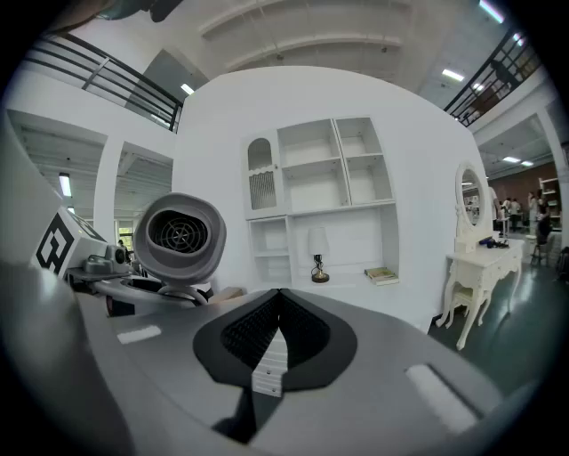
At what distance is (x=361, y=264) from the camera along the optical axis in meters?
0.938

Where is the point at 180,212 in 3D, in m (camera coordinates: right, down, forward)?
(-0.078, -0.011, 0.088)

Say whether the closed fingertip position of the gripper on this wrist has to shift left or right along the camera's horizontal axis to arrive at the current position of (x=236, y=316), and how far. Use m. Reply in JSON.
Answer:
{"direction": "left", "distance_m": 0.018}

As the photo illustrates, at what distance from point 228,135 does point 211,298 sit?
1.576 metres

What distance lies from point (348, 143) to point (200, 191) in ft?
4.994

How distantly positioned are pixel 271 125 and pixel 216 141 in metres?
0.663

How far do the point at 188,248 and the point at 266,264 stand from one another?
1.049 metres

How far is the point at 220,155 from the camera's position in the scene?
1252mm

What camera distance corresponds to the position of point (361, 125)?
0.776 metres

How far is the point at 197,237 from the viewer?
0.094 metres

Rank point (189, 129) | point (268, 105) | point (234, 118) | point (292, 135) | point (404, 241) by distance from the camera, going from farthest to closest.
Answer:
point (189, 129) > point (234, 118) > point (268, 105) > point (292, 135) > point (404, 241)

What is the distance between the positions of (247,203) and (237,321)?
0.892 meters

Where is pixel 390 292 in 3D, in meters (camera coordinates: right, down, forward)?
(0.595, 0.367, 0.584)

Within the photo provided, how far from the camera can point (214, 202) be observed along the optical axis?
1.268 metres

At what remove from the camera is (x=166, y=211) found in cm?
8.3

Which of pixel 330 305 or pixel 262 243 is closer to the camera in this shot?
pixel 330 305

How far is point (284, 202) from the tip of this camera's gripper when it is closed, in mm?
758

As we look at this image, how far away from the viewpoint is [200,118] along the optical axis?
1376 millimetres

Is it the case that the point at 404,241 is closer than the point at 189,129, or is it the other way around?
the point at 404,241

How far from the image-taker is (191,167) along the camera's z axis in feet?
4.539

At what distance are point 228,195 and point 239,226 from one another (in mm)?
323

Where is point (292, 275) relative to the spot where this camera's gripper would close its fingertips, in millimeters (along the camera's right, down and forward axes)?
(71, 267, 737)

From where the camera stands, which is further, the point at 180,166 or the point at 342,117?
the point at 180,166

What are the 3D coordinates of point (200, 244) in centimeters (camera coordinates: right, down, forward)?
(-6.2, 1.4, 9.2)

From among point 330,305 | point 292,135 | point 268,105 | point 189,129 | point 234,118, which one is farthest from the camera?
point 189,129

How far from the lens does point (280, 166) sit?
840mm

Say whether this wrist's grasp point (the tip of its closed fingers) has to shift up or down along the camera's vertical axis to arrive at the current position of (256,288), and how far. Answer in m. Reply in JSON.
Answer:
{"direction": "down", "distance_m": 0.392}
